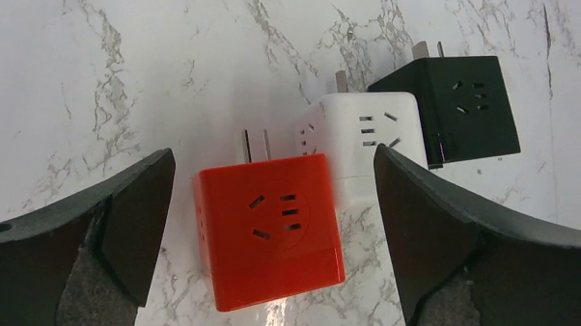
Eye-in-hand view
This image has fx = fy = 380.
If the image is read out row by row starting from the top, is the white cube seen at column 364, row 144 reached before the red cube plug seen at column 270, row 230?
yes
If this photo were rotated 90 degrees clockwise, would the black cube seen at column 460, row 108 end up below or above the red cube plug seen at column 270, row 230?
below
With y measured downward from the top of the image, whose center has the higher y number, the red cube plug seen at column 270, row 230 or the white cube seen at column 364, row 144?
the red cube plug
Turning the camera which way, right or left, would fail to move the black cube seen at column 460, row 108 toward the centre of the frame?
left
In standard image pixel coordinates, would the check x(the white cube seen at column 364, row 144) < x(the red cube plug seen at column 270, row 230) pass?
no
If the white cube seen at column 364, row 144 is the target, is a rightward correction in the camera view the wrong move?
no
